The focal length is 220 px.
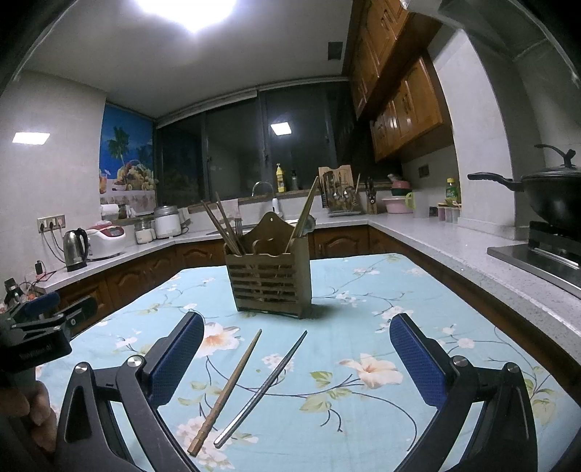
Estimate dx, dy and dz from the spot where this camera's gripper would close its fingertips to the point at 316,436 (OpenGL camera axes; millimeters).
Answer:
(18, -129, -15)

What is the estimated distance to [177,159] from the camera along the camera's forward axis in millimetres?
2161

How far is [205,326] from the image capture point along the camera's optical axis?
14.52 inches

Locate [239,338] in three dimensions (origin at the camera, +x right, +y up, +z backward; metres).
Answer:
(-0.088, -0.141, -0.325)

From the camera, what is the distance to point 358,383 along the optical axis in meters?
0.20

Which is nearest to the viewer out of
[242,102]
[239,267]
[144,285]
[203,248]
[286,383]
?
[286,383]

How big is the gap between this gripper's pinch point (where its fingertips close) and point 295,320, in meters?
0.26

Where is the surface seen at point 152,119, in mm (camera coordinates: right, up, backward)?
(-1734, 1568, -1967)

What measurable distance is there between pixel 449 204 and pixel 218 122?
7.505 ft

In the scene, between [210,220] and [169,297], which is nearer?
[169,297]

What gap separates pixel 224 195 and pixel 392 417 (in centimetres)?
228.5

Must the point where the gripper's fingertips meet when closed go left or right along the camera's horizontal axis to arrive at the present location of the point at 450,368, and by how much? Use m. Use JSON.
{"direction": "right", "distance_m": 0.054}

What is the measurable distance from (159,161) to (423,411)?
2.91 metres

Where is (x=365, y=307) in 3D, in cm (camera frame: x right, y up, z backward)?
(12.5, -10.5, -37.7)

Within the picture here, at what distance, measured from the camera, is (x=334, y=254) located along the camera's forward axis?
144.0 centimetres

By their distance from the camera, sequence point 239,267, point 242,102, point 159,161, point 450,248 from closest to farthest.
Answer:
1. point 239,267
2. point 450,248
3. point 242,102
4. point 159,161

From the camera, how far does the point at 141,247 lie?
141.8cm

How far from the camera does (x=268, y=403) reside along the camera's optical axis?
0.631ft

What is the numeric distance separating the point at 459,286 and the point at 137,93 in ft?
8.80

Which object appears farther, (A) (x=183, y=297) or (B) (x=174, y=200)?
(B) (x=174, y=200)

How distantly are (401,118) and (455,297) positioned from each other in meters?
1.20

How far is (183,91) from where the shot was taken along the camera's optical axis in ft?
5.45

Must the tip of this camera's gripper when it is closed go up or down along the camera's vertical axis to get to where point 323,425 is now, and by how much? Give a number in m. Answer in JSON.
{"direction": "down", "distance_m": 0.125}

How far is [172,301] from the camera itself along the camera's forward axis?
487mm

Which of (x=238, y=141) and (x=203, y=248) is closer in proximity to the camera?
(x=203, y=248)

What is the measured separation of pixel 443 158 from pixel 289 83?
1.68 m

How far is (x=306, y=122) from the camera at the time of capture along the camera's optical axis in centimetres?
195.9
